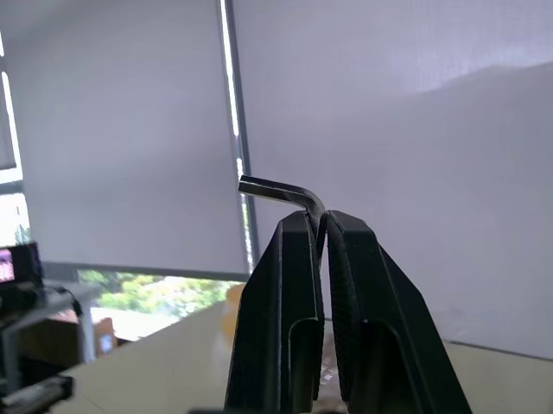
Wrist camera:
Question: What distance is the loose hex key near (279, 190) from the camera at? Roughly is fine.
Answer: Depth: 10cm.

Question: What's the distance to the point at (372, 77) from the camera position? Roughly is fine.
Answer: Maybe 65cm.

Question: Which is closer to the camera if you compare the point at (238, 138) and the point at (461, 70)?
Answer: The point at (461, 70).

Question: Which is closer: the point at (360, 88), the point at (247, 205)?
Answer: The point at (360, 88) sits closer.

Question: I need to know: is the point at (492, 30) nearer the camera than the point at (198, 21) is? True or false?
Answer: True.

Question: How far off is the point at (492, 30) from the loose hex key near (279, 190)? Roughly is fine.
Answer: Just about 60cm.

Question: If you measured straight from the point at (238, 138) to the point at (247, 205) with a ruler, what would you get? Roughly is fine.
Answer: It comes to 17cm.

